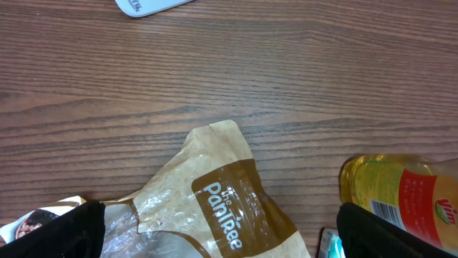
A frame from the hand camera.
Question: the brown snack bag @ (202,212) less than 2 inches from the end effector fingertips
A) Yes
B) No
Answer: B

